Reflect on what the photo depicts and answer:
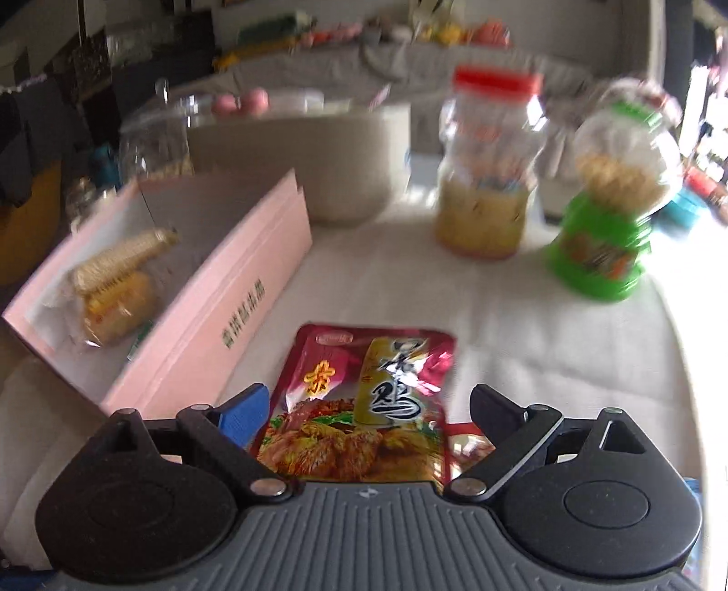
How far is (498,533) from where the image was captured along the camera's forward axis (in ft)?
0.143

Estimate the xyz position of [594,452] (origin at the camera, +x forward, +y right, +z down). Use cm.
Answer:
(5.7, 4.9, 3.1)

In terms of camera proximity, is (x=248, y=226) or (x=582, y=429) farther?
(x=248, y=226)

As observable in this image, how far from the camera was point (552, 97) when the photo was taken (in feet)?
4.304

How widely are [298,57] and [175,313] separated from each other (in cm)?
211.1

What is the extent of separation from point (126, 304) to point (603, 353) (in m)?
0.336

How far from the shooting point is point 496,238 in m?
0.246

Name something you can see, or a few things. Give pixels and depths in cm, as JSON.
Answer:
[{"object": "red-lidded jar", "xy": [487, 168], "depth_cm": 22.1}, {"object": "open pink box", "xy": [255, 291], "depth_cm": 20.6}, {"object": "red chicken snack pouch", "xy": [364, 409], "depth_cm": 15.5}, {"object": "green-based dispenser", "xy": [610, 205], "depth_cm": 19.4}]

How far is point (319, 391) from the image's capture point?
0.559ft

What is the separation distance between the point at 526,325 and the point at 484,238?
77mm

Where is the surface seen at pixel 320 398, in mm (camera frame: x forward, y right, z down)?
(167, -24, 46)

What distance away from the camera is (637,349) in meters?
0.184

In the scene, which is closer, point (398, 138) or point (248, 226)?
point (248, 226)

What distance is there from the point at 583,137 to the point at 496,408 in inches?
8.50

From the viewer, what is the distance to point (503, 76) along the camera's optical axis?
177mm

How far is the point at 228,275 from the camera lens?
0.583 ft

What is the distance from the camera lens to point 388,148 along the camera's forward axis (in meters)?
0.264
